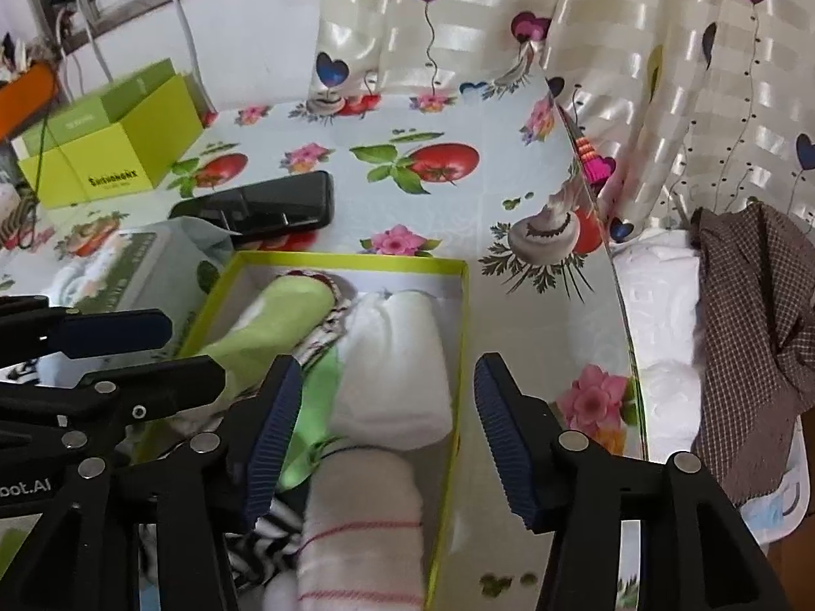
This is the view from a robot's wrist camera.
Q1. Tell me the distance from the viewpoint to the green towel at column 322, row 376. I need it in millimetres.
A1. 176 millimetres.

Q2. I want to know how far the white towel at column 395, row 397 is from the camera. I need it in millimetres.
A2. 155 millimetres.

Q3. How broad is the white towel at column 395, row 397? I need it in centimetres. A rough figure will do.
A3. 5 centimetres.

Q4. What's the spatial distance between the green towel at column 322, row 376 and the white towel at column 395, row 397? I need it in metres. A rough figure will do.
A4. 0.04 metres.

